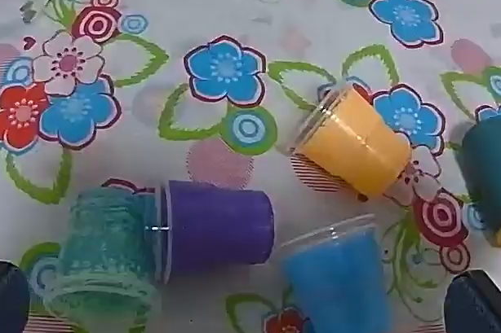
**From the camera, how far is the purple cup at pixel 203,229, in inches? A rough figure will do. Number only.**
12

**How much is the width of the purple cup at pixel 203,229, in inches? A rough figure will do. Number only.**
2

